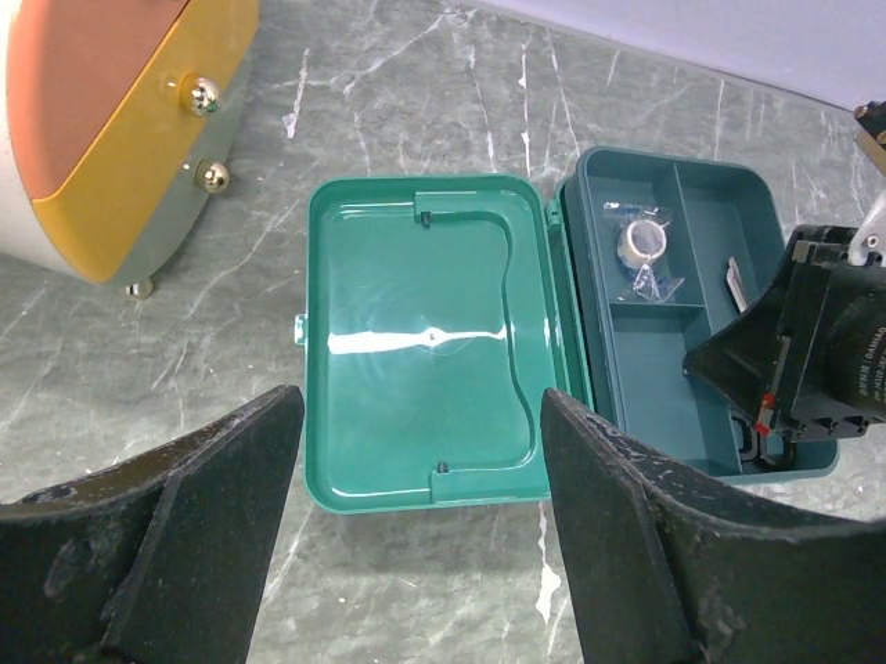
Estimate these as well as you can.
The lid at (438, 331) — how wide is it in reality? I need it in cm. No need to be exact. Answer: Approximately 17 cm.
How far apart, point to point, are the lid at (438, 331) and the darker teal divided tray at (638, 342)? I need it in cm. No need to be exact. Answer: Approximately 13 cm.
